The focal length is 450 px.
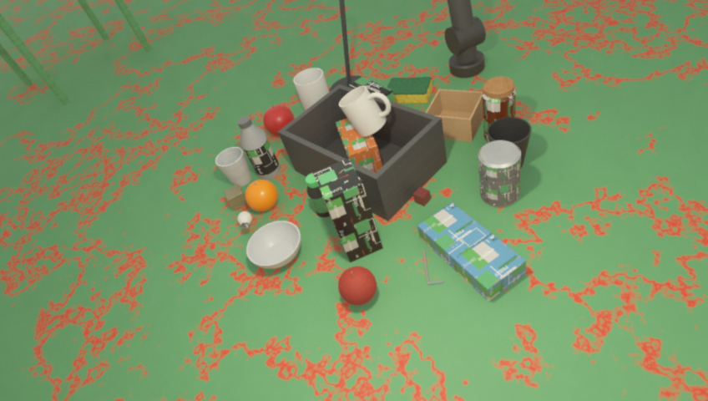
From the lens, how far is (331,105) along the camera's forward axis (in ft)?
3.55

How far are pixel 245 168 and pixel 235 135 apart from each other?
22.2 cm

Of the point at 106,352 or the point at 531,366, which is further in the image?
the point at 106,352

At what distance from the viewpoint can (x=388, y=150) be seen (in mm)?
1059

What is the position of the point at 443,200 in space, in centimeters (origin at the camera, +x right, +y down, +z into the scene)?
(18.1, 0.1, 91.6)

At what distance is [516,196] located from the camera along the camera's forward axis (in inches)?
33.82

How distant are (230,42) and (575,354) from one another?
1.55 meters

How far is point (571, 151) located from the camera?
92.6 cm

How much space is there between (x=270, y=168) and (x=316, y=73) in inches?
11.86

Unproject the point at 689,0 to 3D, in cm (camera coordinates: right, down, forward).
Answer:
(88.1, -52.6, 119.3)

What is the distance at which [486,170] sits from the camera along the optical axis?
81.5cm

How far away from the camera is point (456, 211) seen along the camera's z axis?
84.1 centimetres

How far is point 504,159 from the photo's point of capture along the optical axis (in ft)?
2.63

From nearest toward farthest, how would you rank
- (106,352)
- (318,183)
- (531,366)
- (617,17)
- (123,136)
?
(531,366) < (318,183) < (106,352) < (617,17) < (123,136)

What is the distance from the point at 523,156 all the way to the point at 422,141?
0.20 metres

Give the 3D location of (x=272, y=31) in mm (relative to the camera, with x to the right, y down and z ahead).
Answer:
(-304, -630, 1692)

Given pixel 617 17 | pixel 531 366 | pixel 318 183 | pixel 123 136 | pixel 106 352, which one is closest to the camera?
pixel 531 366

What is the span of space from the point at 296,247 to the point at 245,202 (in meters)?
0.24

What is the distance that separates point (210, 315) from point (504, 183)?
59.8 centimetres

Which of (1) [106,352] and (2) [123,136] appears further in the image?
(2) [123,136]

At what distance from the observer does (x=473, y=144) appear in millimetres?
1009

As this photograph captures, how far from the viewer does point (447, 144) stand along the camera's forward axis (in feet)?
3.38

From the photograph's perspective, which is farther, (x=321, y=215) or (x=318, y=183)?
(x=321, y=215)
